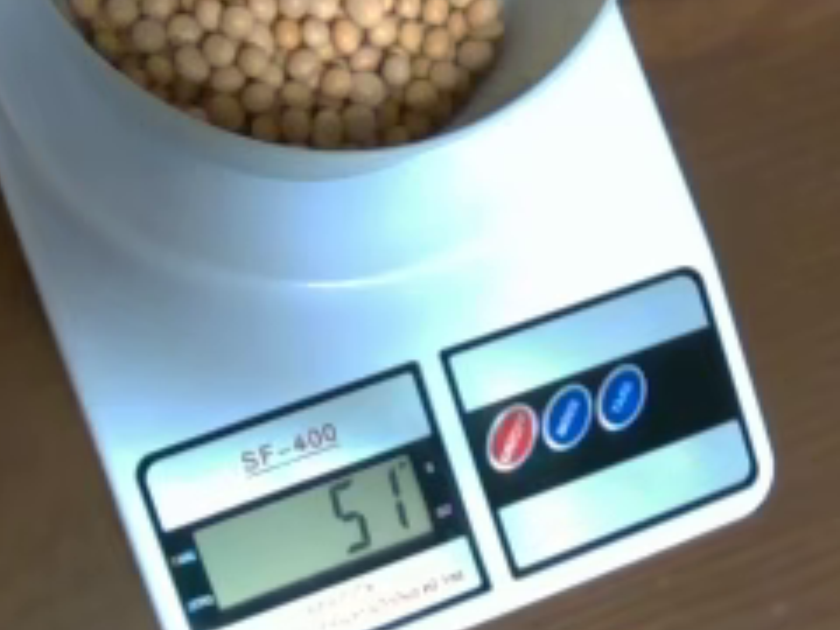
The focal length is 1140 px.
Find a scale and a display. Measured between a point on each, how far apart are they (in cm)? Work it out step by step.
Scale: at (404, 358), depth ≈ 25.8 cm
Display: at (351, 516), depth ≈ 25.7 cm
Difference in the image plane ≈ 3.8 cm
Depth difference = 25.8 - 25.7 = 0.1 cm
Distance = √(difference in the image plane² + depth difference²) = √(3.8² + 0.1²) = 3.8 cm
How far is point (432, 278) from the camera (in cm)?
25.9
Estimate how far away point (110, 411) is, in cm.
24.5
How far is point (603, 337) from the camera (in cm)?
26.7
